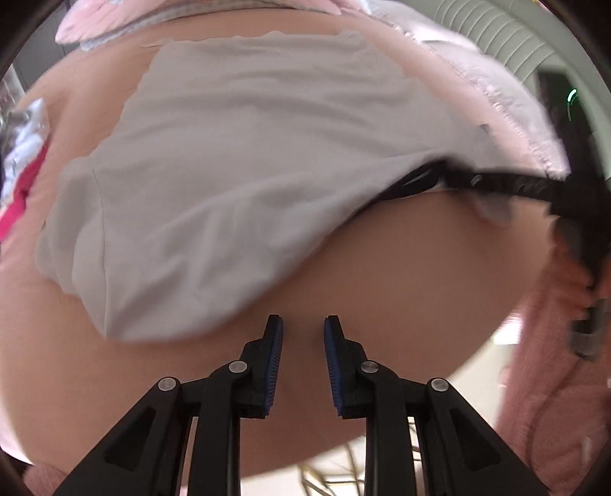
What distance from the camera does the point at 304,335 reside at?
13.1cm

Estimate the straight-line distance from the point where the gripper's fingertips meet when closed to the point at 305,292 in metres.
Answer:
0.02

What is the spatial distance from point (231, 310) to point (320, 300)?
0.05 metres

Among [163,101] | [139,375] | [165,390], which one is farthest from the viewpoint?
[163,101]

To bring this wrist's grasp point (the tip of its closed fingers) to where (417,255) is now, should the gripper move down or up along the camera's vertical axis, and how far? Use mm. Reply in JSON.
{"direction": "up", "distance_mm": 38}

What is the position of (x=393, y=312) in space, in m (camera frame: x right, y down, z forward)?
(0.057, 0.033, 0.138)

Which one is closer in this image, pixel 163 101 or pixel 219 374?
pixel 219 374

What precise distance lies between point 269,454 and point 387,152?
0.731 ft

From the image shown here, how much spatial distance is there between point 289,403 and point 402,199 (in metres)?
0.16

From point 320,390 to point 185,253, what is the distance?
0.11m

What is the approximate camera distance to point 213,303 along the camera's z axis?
0.12 m

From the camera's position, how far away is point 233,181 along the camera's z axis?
0.14 meters

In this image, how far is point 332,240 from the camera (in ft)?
0.48

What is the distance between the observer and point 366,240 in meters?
0.15

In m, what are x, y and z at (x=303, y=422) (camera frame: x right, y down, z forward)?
(0.001, 0.100, 0.120)

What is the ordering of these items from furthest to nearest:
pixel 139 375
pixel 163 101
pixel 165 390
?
pixel 163 101 > pixel 139 375 > pixel 165 390

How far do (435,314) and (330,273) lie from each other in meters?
0.08

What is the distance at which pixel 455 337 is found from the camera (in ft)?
0.45

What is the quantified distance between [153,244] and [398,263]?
0.504ft

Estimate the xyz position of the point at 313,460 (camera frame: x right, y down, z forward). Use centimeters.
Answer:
(0.7, 13.1, 11.2)

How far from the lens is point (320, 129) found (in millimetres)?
151

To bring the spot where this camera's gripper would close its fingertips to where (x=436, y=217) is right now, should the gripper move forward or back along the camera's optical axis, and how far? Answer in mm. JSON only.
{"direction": "forward", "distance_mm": 28}

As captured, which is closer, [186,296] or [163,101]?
[186,296]

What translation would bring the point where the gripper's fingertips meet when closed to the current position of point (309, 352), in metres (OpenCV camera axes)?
(0.004, 0.019, -0.001)

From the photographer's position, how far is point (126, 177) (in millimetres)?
128

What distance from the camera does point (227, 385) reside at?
0.215 feet

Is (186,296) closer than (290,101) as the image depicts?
Yes
